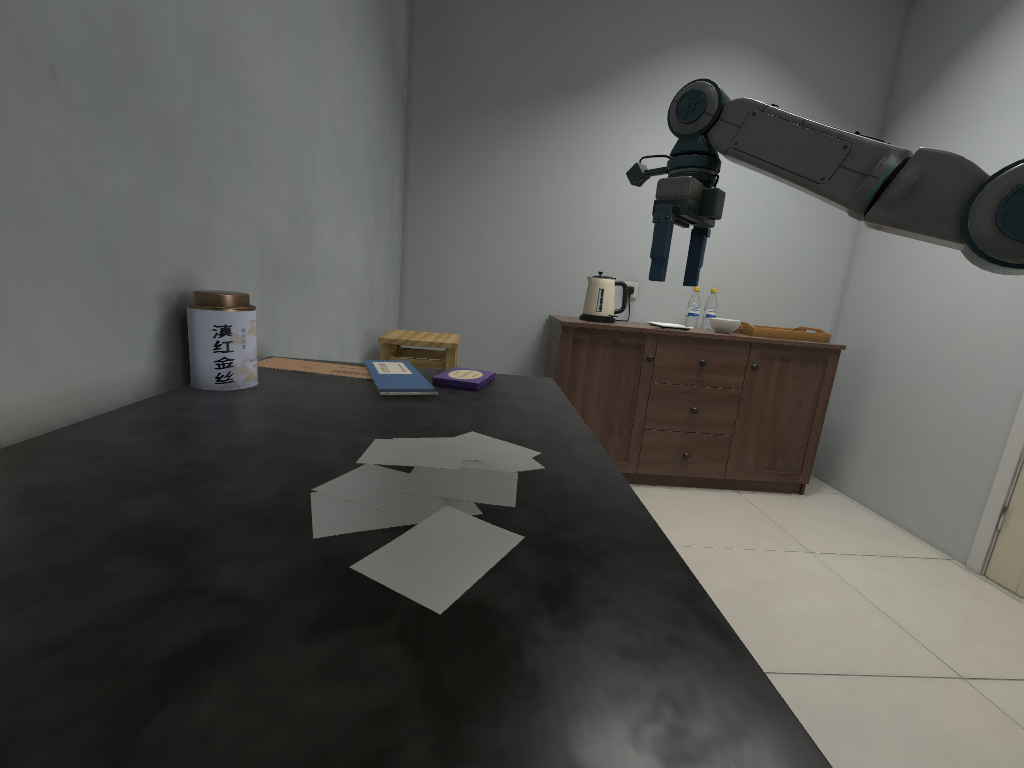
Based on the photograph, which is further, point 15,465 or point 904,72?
point 904,72

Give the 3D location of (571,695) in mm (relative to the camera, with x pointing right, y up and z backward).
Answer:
(29, -150, -221)

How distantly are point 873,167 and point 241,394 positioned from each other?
0.830 m

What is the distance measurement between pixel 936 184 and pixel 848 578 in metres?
1.747

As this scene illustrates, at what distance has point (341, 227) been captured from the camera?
1.395 m

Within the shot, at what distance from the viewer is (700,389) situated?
223.6 centimetres

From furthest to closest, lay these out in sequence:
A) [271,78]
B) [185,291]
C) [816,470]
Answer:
1. [816,470]
2. [271,78]
3. [185,291]

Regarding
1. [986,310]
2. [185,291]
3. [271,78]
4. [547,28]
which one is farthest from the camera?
[547,28]

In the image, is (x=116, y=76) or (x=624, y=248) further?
(x=624, y=248)

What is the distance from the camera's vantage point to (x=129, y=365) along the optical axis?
0.587 metres

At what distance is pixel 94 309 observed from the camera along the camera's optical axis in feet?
1.731

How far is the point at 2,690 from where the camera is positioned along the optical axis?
0.198 metres

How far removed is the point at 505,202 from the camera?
238.4 cm

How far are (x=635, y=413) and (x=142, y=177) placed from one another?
2016 mm

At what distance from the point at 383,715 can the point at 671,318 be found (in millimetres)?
2600

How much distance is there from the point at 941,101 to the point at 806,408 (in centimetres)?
150.8

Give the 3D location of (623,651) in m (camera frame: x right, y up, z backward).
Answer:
(0.061, -0.146, -0.252)

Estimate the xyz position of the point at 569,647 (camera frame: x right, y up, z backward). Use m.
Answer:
(0.031, -0.144, -0.251)

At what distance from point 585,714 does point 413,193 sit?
2.474 metres

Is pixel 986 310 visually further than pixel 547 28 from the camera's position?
No

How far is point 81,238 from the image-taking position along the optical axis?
0.504 m

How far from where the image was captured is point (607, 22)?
2.234 metres

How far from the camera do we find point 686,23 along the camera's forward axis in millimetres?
2256
